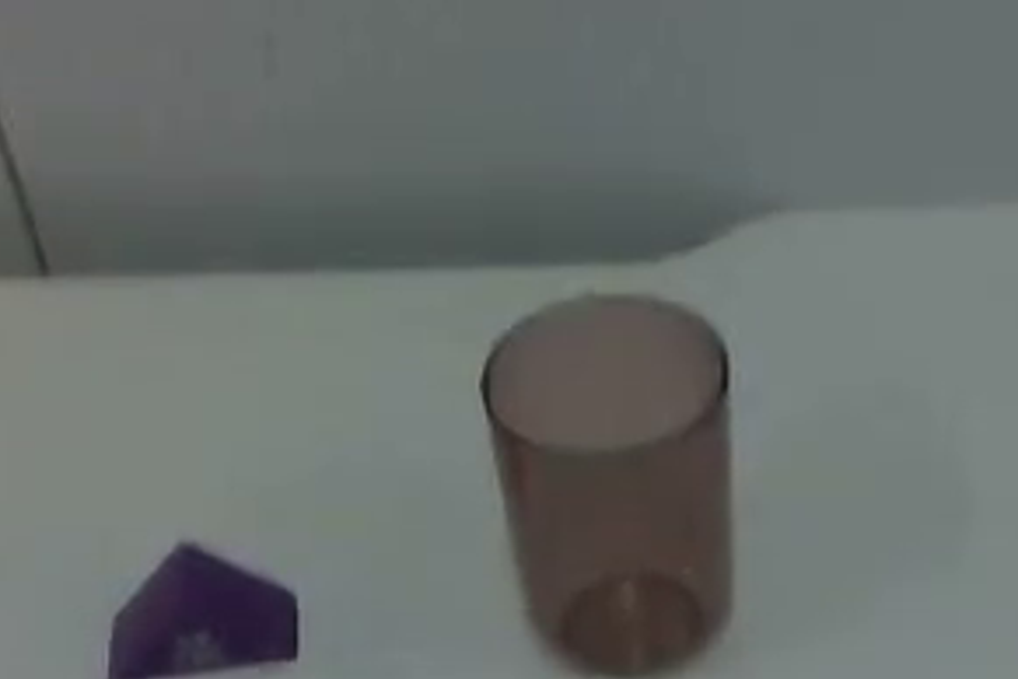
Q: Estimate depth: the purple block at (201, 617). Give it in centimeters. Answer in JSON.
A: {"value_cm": 64.1}
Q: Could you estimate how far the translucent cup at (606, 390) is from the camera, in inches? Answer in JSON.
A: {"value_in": 24.4}
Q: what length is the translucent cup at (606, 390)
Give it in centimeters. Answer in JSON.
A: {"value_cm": 11.0}
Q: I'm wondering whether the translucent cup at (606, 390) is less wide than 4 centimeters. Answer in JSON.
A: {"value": false}
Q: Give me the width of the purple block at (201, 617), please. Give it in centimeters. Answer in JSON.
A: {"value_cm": 5.3}
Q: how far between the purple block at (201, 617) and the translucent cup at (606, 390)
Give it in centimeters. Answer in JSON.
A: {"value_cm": 14.1}
